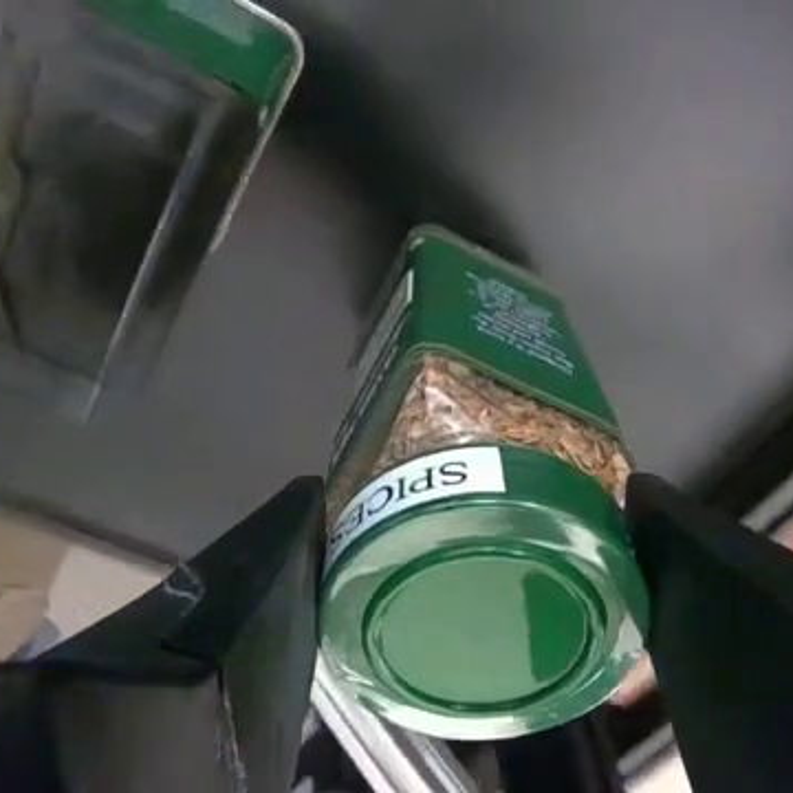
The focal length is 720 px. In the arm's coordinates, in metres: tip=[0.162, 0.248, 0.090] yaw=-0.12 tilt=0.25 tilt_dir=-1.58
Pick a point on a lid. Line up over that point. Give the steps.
Lid: pixel (483, 626)
Spot straight below the gripper: (491, 513)
Offset right in the image ≈ -0.003 m
Offset up in the image ≈ 0.000 m
Image right, in the arm's axes = (cos(yaw), sin(yaw)) = (cos(-0.12), sin(-0.12)) = (0.993, -0.120)
Image up, in the arm's axes = (-sin(yaw), cos(yaw)) = (0.120, 0.993)
Move = offset right · image right + offset up · image up = -0.003 · (0.993, -0.120) + 0.000 · (0.120, 0.993) = (-0.003, 0.000) m
Goal = tip + move = (0.162, 0.248) + (-0.003, 0.000) = (0.159, 0.248) m
Length of the move = √((-0.003)² + 0.000²) = 0.003 m
Already lined up (within 0.02 m)? 0.003 < 0.02, so yes
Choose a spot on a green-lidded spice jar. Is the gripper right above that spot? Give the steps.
Green-lidded spice jar: pixel (479, 485)
Spot straight below the gripper: (491, 513)
Offset right in the image ≈ -0.004 m
Offset up in the image ≈ 0.019 m
Image right, in the arm's axes = (cos(yaw), sin(yaw)) = (cos(-0.12), sin(-0.12)) = (0.993, -0.120)
Image up, in the arm's axes = (-sin(yaw), cos(yaw)) = (0.120, 0.993)
Move = offset right · image right + offset up · image up = -0.004 · (0.993, -0.120) + 0.019 · (0.120, 0.993) = (-0.002, 0.019) m
Goal = tip + move = (0.162, 0.248) + (-0.002, 0.019) = (0.160, 0.267) m
Length of the move = √((-0.002)² + 0.019²) = 0.019 m
Lined up (within 0.02 m)? 0.019 < 0.02, so yes
